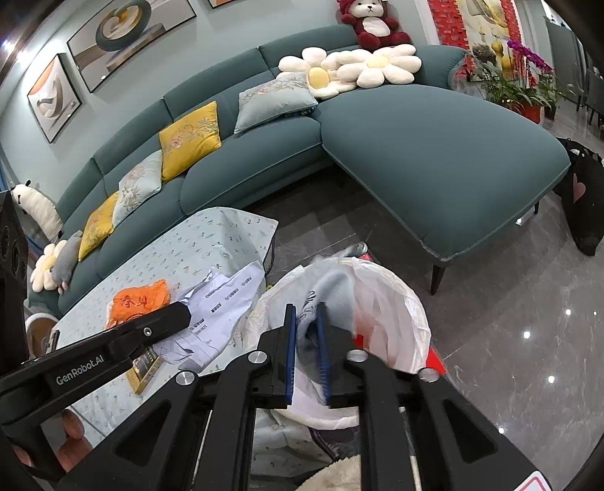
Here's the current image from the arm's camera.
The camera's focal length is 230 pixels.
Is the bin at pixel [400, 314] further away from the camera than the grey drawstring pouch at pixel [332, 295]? Yes.
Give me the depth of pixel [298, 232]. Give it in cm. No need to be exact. 106 cm.
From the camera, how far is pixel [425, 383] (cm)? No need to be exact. 6 cm.
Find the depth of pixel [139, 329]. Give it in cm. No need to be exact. 10 cm.
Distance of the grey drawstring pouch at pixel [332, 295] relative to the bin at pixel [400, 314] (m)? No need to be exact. 0.23 m.
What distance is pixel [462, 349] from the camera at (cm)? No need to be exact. 51 cm.
